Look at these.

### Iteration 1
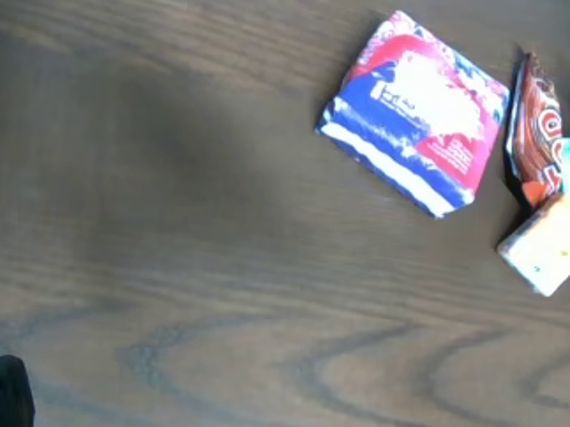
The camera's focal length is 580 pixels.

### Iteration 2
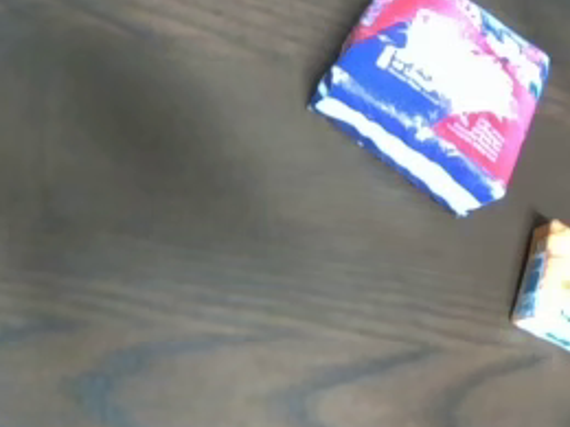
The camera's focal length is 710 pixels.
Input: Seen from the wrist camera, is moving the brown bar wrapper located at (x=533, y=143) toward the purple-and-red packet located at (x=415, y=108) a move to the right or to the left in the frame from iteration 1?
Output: left
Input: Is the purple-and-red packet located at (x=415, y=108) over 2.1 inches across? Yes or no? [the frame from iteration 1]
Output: yes
